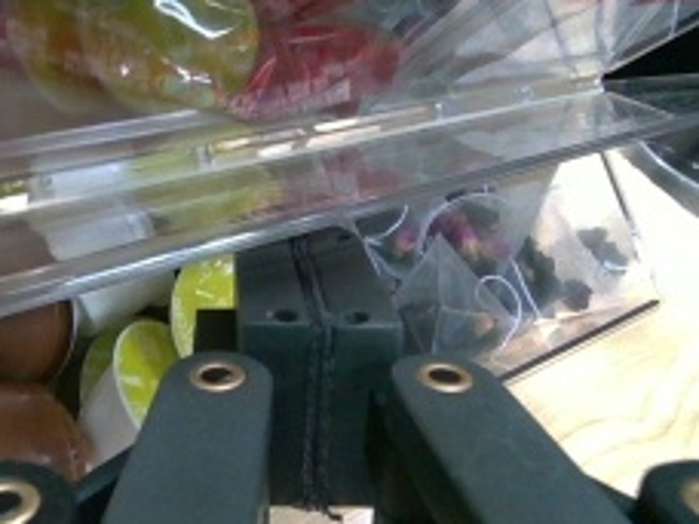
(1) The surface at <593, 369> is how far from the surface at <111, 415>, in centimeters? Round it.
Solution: 26 cm
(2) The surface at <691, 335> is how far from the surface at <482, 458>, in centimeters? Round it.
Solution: 37 cm
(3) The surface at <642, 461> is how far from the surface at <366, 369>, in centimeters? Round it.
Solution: 28 cm
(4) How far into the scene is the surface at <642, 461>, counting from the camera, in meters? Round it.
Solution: 0.32 m
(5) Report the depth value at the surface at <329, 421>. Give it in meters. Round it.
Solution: 0.09 m
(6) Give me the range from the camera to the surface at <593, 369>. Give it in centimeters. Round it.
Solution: 35 cm
